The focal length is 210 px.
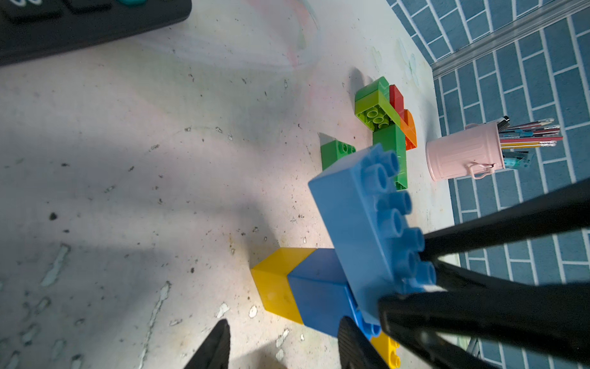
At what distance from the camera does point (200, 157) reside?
0.135 meters

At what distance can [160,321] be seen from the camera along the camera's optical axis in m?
0.104

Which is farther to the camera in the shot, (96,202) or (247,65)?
(247,65)

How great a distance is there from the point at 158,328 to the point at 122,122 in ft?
0.333

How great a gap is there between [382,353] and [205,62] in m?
0.280

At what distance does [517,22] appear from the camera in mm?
602

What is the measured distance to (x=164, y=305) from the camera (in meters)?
0.106

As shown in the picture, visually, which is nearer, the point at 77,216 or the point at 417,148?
the point at 77,216

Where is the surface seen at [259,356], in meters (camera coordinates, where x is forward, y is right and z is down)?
(0.138, -0.024, 0.110)

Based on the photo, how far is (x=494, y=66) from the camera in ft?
2.109

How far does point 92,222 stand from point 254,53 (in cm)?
15.9

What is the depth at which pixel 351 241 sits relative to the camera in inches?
3.44

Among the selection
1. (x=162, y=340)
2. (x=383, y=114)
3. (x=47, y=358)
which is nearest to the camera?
(x=47, y=358)

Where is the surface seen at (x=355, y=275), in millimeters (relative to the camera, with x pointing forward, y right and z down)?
(90, 26, 36)

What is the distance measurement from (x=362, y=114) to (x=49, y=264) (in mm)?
312

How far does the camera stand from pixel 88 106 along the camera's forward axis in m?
0.100

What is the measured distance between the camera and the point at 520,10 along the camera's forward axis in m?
0.577
